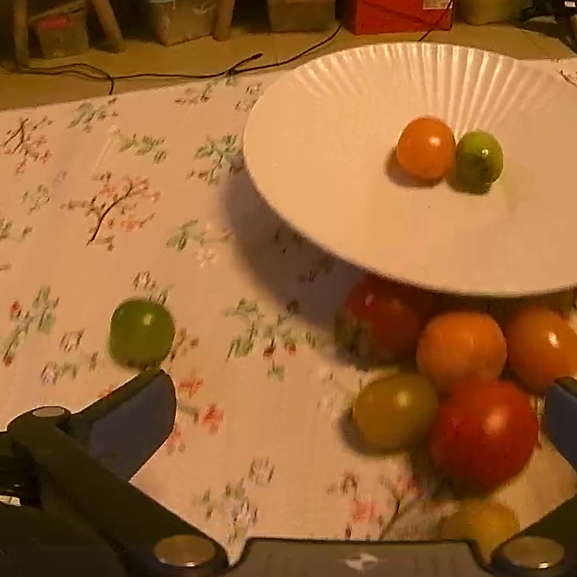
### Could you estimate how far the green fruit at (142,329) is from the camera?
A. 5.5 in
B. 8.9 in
B.

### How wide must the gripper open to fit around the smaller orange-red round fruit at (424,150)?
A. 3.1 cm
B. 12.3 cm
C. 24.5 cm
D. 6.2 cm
A.

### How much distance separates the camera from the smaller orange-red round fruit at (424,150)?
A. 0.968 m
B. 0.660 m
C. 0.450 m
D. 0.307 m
D.

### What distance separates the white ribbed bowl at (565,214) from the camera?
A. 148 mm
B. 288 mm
B.

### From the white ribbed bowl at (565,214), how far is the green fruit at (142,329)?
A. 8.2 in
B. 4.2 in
A.

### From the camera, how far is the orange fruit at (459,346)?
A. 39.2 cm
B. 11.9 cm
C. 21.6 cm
C.

